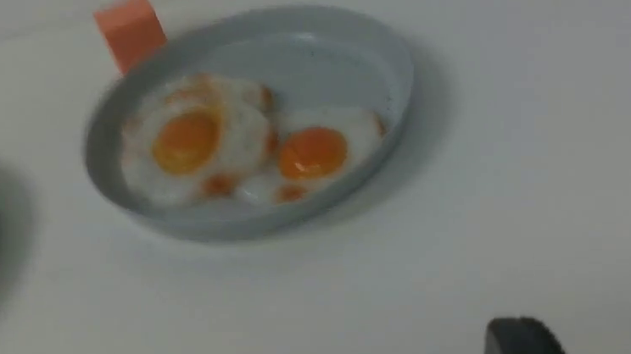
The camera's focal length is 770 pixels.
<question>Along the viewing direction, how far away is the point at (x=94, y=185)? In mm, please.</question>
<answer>404 mm</answer>
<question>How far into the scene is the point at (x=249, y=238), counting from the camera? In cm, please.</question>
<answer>37.2 cm</answer>
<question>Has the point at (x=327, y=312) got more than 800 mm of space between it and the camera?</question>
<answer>no</answer>
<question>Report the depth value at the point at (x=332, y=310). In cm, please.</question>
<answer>32.8 cm</answer>
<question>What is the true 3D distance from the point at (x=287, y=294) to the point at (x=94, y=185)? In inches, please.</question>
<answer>5.1 in</answer>
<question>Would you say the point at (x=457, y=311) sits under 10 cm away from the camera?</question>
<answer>no</answer>
